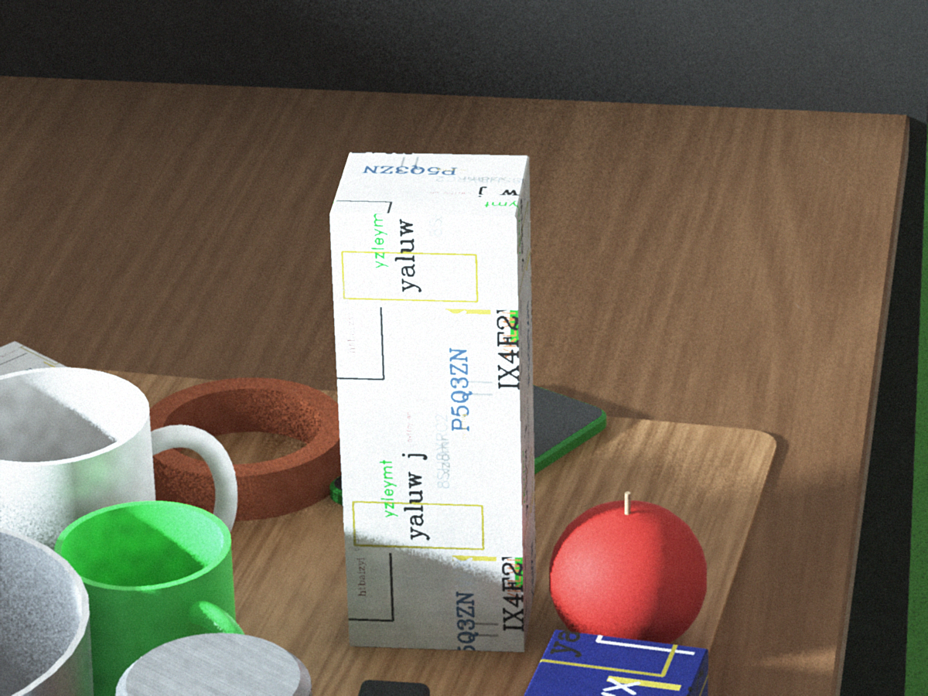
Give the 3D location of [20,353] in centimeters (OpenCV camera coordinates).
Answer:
(-22.0, 0.2, 174.1)

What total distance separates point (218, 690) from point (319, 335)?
52.1cm

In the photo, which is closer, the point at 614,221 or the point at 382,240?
the point at 382,240

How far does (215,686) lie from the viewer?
1318 millimetres

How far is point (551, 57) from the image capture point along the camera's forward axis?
207.5 centimetres

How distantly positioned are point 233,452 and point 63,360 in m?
0.141

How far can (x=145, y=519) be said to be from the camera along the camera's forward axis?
1.490 m

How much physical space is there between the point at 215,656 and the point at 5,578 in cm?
15.7

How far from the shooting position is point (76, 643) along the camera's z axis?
137.1 centimetres

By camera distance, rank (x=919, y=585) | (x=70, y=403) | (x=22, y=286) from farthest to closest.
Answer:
1. (x=919, y=585)
2. (x=22, y=286)
3. (x=70, y=403)

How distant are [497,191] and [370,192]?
0.053m

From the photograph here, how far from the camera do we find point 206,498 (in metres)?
1.641

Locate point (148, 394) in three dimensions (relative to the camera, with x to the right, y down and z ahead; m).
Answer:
(-0.158, 0.023, 1.759)

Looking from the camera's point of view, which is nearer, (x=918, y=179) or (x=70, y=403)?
(x=70, y=403)

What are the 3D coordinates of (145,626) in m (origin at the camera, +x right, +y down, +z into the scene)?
(-0.130, 0.114, 1.433)

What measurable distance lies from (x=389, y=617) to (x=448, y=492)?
0.228ft

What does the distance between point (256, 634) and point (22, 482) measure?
13.8 cm

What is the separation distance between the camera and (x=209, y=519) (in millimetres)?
1476

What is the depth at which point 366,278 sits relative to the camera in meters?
1.458

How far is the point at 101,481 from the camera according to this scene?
149.1cm

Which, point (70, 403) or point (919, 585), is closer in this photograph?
point (70, 403)

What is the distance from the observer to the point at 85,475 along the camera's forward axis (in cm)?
148.5

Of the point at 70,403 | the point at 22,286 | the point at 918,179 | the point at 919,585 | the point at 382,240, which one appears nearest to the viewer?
the point at 382,240
